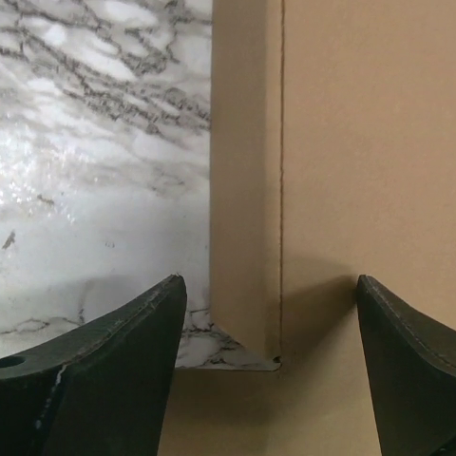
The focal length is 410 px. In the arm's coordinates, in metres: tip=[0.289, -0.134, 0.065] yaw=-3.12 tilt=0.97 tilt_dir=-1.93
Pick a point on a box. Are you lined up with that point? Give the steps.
Box: pixel (429, 138)
Where the gripper would land if lowered straight down: (269, 284)
Offset right in the image ≈ 0.063 m
Offset up in the image ≈ 0.057 m
Image right, in the arm's axes = (cos(yaw), sin(yaw)) = (cos(-3.12), sin(-3.12)) = (-1.000, -0.022)
Image up, in the arm's axes = (-sin(yaw), cos(yaw)) = (0.022, -1.000)
Move = offset right × image right + offset up × image up = 0.063 × (-1.000, -0.022) + 0.057 × (0.022, -1.000) = (-0.062, -0.058) m
New position = tip + move = (0.289, -0.134) + (-0.062, -0.058) = (0.227, -0.192) m
Length of the move = √((-0.062)² + (-0.058)²) = 0.085 m
Lined up (within 0.02 m)? 0.085 ≥ 0.02, so no
